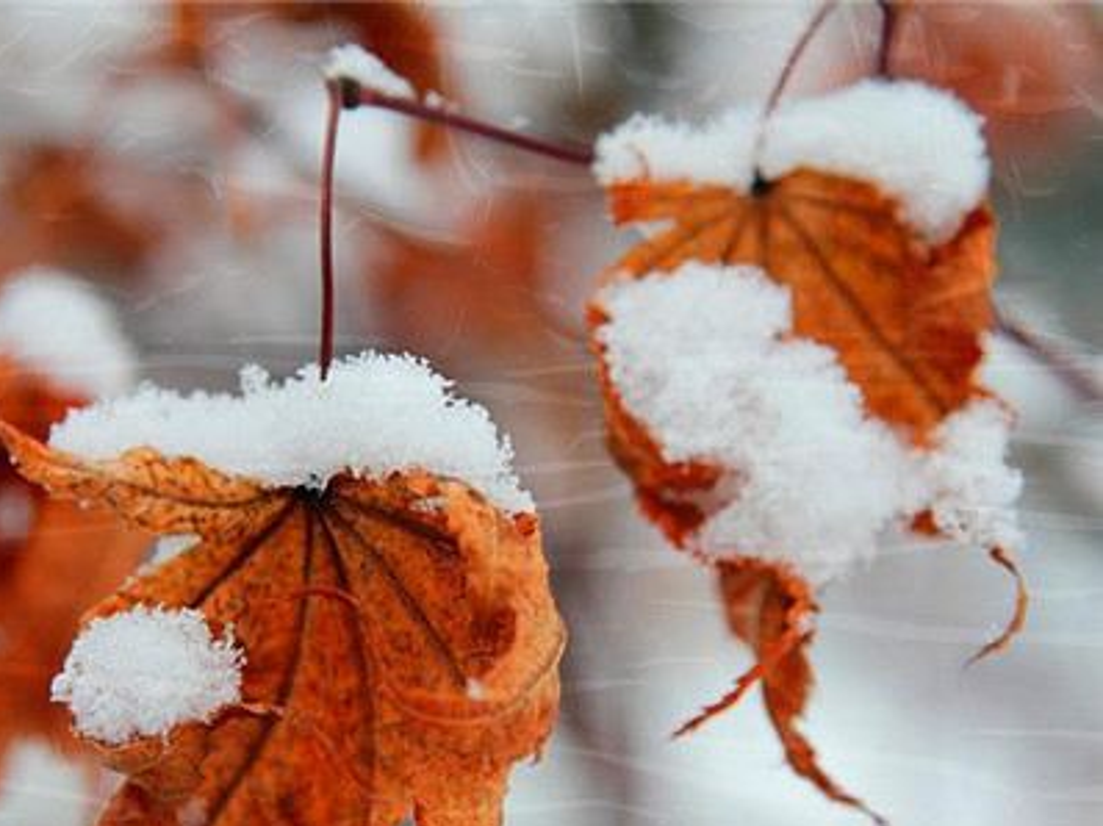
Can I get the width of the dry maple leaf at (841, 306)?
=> 3 cm
